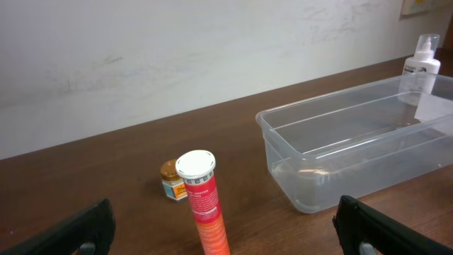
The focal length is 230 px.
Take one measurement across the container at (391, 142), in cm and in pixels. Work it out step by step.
Actual size ≈ 15.8 cm
Opposite edges: (351, 88), (377, 190)
Size in pixels = √((377 − 351)² + (190 − 88)²) = 105 px
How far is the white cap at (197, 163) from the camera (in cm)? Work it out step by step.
Actual size ≈ 3.1 cm
Opposite edges: (176, 168), (214, 160)
Size in pixels = √((214 − 176)² + (168 − 160)²) = 39 px
Depth = focal length × actual size ÷ size in pixels = 230 × 3.1 ÷ 39 = 18.3 cm
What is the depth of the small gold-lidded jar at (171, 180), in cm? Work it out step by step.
Actual size ≈ 5.9 cm
Opposite edges: (166, 162), (178, 200)
Size in pixels = √((178 − 166)² + (200 − 162)²) = 40 px
Depth = focal length × actual size ÷ size in pixels = 230 × 5.9 ÷ 40 = 33.9 cm
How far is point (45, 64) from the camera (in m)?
0.493
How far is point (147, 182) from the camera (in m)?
0.397
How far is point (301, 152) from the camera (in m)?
0.378
